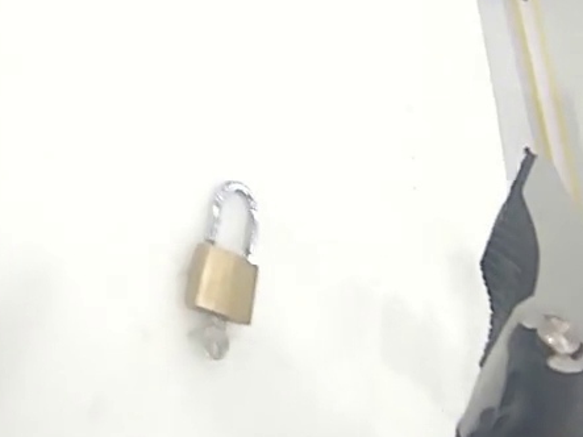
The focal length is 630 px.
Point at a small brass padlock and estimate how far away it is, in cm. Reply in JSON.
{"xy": [221, 281], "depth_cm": 34.1}
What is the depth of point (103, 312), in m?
0.29
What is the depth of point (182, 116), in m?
0.35
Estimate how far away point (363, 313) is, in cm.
45.2
